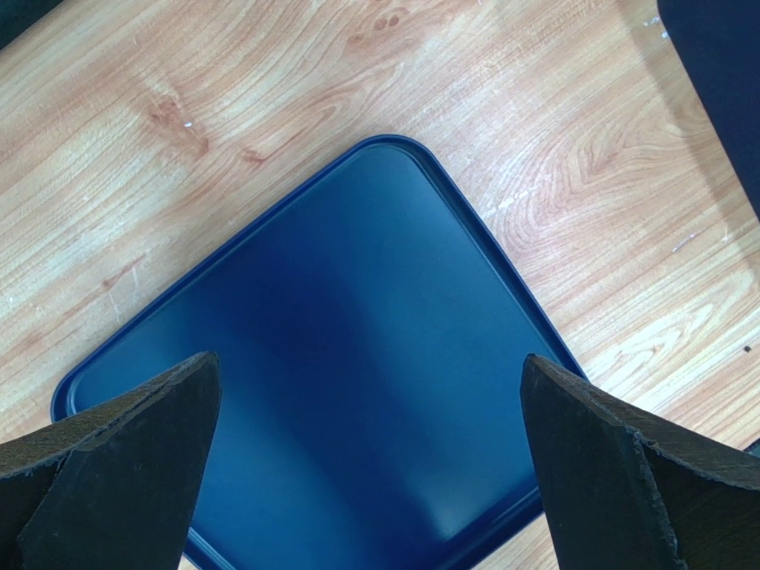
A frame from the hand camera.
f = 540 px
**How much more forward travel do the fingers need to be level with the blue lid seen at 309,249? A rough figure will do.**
It's 8cm.

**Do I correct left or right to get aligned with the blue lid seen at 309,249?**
Left, no doubt.

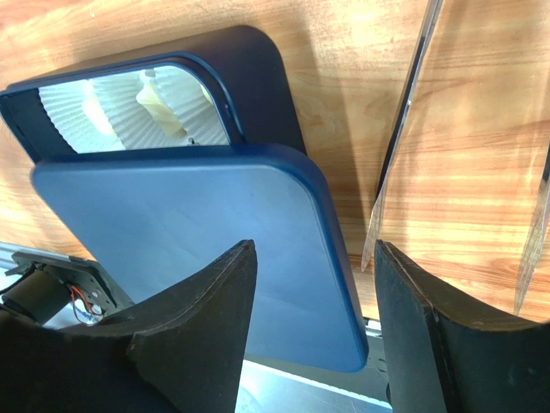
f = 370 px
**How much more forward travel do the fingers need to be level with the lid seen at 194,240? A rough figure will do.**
It's 3cm.

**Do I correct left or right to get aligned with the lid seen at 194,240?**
Left, no doubt.

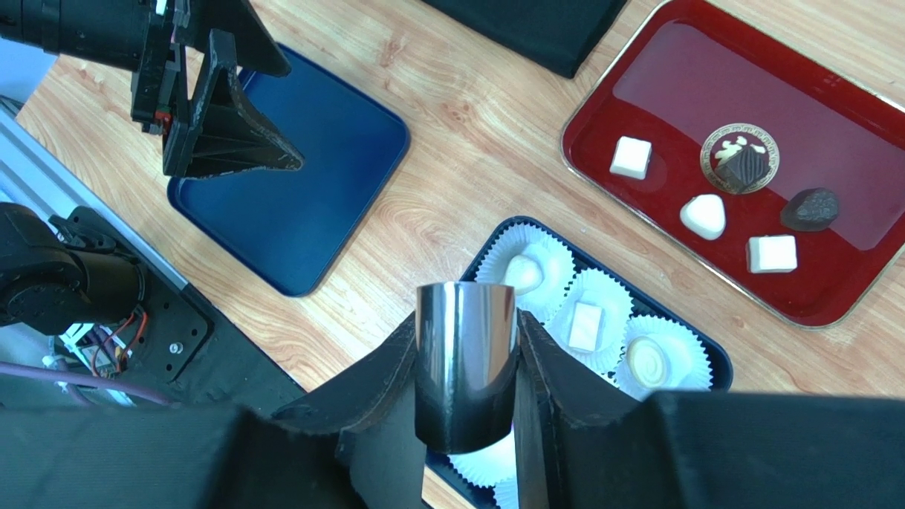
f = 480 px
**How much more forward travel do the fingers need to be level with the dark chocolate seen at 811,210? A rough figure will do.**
It's 16cm.

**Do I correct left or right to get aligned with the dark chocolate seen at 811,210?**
Right, no doubt.

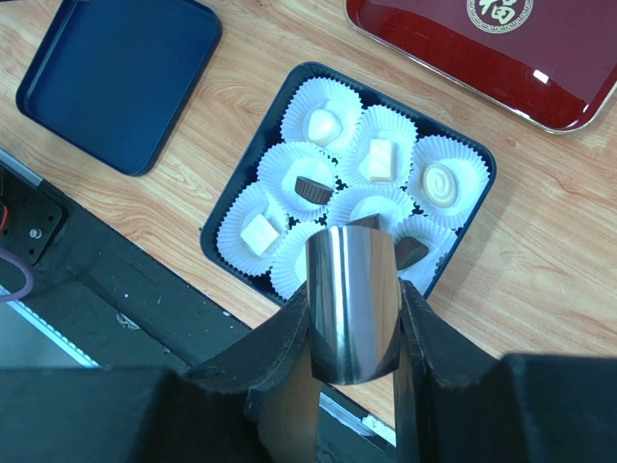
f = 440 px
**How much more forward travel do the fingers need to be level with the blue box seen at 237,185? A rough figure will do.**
It's 18cm.

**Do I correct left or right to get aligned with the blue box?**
Left, no doubt.

